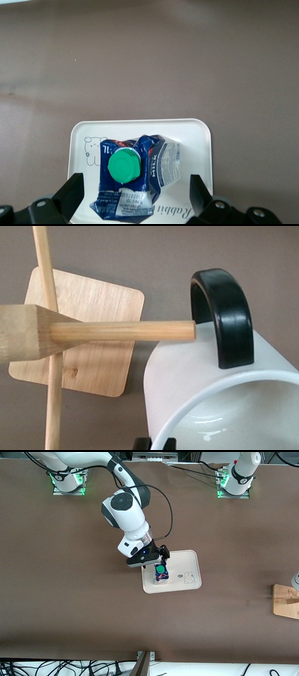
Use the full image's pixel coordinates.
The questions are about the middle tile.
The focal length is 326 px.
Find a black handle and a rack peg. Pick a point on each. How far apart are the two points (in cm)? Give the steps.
Black handle: pixel (228, 319), depth ≈ 13.6 cm
Rack peg: pixel (123, 332), depth ≈ 16.3 cm
Offset in the image plane ≈ 4.8 cm
Depth offset = 16.3 − 13.6 = 2.7 cm
Straight-line distance = √(offset in the image plane² + depth offset²) = √(4.8² + 2.7²) = 5.5 cm
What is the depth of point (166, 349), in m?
0.19
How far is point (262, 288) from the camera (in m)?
0.52
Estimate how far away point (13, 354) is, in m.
0.14
